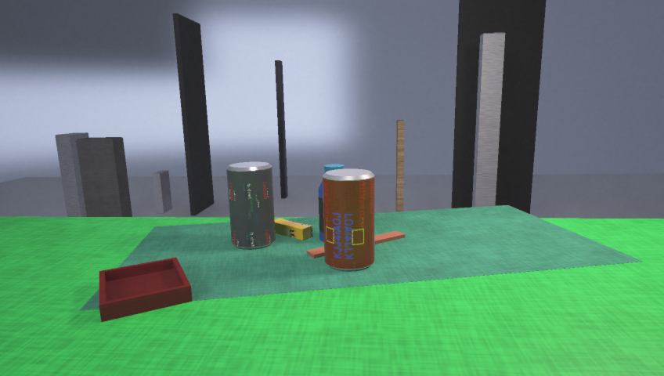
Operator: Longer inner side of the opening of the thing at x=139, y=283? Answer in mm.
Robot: 89 mm.
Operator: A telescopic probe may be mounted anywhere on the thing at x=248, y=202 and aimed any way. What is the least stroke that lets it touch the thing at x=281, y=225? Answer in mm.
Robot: 20 mm.
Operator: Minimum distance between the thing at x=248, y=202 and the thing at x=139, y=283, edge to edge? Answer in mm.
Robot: 97 mm.
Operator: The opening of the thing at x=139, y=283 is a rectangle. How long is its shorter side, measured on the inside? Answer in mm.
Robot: 76 mm.
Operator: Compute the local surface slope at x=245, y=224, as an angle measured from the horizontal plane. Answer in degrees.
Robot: 90 degrees.
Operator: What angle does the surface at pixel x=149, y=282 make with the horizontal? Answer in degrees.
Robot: 0 degrees.
